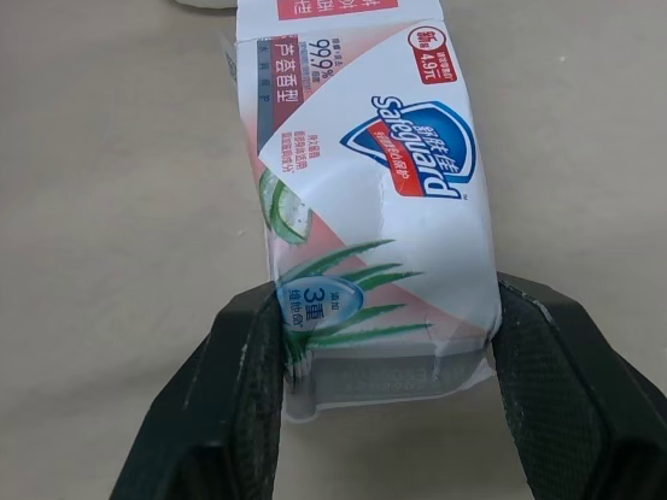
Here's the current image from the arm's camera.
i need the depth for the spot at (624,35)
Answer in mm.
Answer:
It's about 168 millimeters away.
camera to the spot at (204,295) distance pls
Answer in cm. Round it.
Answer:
13 centimeters or so.
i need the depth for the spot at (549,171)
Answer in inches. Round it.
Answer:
The spot at (549,171) sits about 6 inches away.
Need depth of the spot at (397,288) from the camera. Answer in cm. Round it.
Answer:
It's about 9 centimeters away.
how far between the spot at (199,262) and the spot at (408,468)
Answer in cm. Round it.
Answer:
They're about 8 centimeters apart.
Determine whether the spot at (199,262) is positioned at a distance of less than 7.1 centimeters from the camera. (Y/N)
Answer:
N
